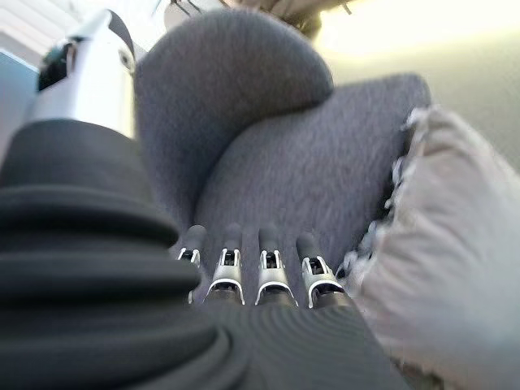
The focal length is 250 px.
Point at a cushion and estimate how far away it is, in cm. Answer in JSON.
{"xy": [434, 288], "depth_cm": 32.6}
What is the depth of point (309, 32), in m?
1.61
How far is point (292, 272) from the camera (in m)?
0.40
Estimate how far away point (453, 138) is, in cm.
36.9
